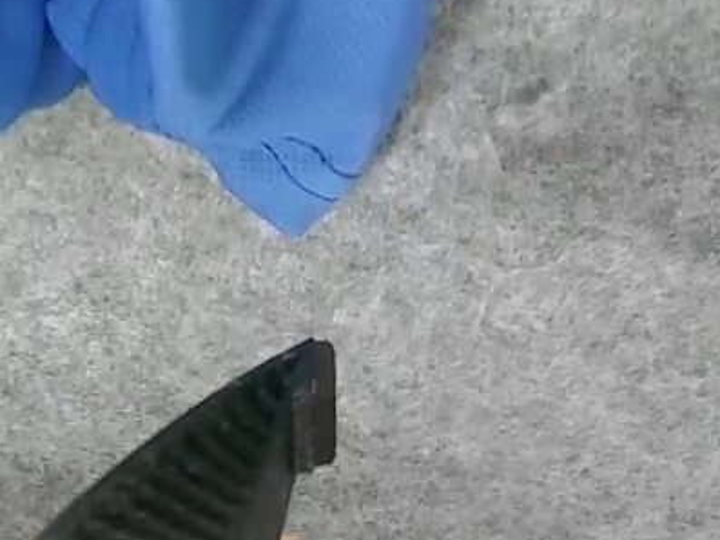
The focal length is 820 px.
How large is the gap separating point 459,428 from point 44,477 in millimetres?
107

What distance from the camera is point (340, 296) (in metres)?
0.187

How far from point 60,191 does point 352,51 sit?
0.082 metres

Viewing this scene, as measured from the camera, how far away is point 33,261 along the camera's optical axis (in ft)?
0.610

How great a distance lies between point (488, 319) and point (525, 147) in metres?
0.042

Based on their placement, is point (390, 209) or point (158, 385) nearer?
point (390, 209)

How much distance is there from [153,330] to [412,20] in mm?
101

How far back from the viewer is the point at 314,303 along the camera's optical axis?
0.188m

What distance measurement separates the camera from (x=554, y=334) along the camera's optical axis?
0.189m

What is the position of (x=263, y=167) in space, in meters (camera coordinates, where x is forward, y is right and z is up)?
(0.144, -0.017, 0.018)

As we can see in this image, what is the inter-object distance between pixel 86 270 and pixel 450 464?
0.326ft

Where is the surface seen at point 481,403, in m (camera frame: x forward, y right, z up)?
(0.199, 0.029, -0.032)

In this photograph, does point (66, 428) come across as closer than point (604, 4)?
No

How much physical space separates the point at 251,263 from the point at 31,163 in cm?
5.0

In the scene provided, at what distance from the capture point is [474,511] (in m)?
0.214

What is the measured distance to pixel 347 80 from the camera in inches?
5.12

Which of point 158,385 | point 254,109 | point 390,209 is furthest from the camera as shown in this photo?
point 158,385

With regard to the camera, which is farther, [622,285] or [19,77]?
[622,285]

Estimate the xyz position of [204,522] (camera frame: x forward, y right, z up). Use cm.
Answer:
(9.2, -1.7, -2.8)

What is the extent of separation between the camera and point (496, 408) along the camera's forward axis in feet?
0.654

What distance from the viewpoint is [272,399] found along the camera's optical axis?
0.115 meters

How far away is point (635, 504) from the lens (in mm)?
212

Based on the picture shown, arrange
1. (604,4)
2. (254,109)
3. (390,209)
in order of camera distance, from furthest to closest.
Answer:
(390,209) > (604,4) > (254,109)
